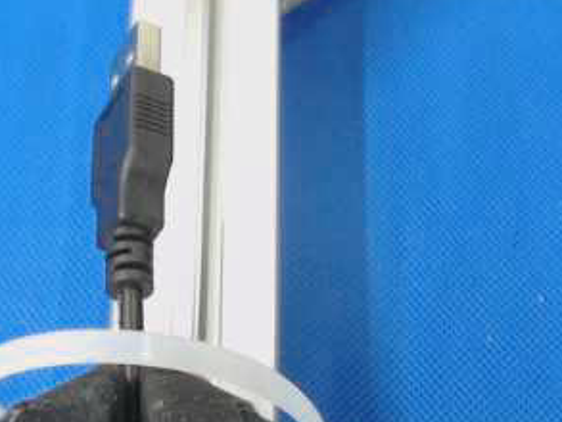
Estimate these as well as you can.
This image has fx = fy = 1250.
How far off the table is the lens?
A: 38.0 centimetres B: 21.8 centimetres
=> B
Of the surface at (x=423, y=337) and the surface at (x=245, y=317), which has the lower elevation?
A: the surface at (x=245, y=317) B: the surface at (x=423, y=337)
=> B
